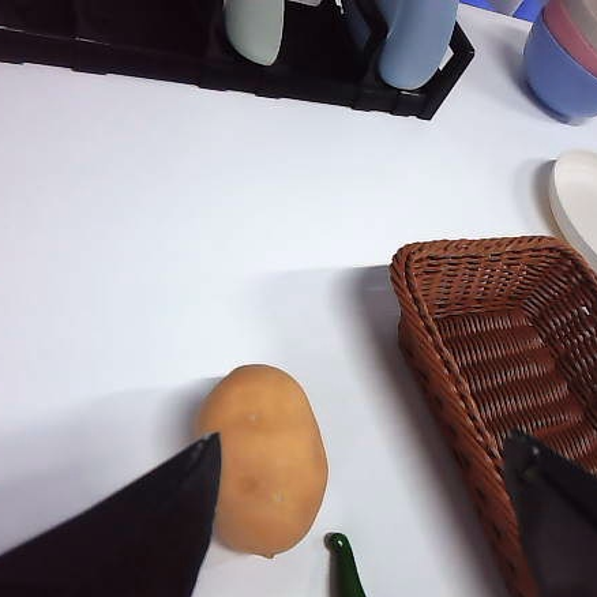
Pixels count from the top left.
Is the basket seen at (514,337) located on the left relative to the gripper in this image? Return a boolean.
false
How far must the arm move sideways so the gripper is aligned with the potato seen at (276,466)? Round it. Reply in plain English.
Roughly 0.04 m to the left for the potato seen at (276,466).
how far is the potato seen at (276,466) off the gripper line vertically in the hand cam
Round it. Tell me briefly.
Just 0.08 m down.
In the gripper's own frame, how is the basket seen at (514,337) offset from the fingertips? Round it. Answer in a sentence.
The TCP reaches the basket seen at (514,337) after a tool-frame translation of 0.12 m to the right, 0.10 m down and 0.33 m forward.
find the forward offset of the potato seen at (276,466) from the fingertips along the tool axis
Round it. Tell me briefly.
Around 0.12 m forward.
